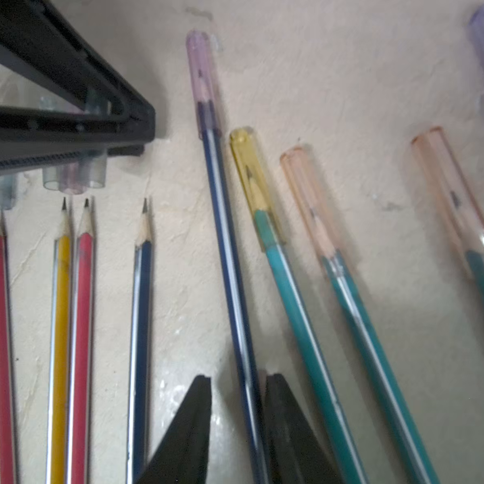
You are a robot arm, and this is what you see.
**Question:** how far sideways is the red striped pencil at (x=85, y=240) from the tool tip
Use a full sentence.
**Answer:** Lining my fingers up with the red striped pencil at (x=85, y=240) takes a sideways move of 7.2 cm to the left.

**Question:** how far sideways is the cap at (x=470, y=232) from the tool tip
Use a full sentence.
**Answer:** Lining my fingers up with the cap at (x=470, y=232) takes a sideways move of 7.2 cm to the right.

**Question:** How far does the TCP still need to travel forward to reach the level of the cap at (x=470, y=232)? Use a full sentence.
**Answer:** To be level with the cap at (x=470, y=232), the gripper must still advance 1.5 cm.

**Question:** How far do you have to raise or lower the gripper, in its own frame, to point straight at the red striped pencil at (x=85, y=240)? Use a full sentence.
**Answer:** The up/down move of the end effector in its own frame that lines it up with the red striped pencil at (x=85, y=240) is 3.1 cm up.

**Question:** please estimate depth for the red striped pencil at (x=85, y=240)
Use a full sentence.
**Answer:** The distance between the camera and the red striped pencil at (x=85, y=240) comes out to 12.6 cm.

